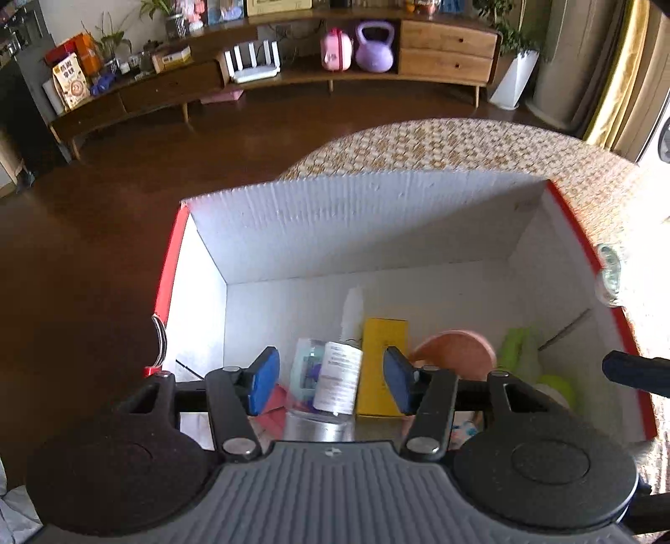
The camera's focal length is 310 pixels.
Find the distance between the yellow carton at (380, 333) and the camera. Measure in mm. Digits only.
214

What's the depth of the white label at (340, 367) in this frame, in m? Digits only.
0.179

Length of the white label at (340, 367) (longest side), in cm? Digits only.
4.1

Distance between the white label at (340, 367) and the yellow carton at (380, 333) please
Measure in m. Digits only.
0.048

